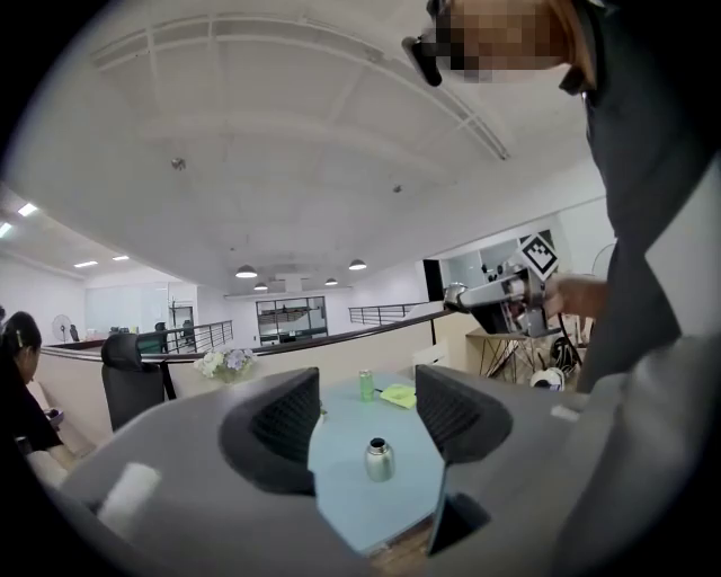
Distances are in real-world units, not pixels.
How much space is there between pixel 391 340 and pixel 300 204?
142.49 inches

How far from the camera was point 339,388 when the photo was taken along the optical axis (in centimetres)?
86.2

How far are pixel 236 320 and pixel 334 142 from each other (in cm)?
694.7

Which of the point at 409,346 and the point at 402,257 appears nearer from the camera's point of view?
the point at 409,346

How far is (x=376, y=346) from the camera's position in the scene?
1.108 meters

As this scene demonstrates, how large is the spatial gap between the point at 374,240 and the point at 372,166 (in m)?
2.993

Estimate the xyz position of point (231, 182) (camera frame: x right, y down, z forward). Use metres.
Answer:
(-2.334, -1.891, 2.308)

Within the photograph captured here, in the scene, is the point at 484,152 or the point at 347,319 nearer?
the point at 484,152

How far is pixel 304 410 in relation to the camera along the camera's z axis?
73 mm

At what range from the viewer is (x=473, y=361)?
5.235 ft

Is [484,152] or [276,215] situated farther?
[276,215]

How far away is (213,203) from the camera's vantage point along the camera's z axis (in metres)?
2.565

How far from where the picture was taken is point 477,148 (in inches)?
87.72

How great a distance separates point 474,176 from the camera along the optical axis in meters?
2.746

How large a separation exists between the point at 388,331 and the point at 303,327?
247.32 inches

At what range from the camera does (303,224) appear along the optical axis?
426.2 cm

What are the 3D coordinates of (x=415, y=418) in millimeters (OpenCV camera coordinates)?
(199, 492, 525)

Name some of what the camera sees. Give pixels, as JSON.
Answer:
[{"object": "cup", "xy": [377, 459]}]
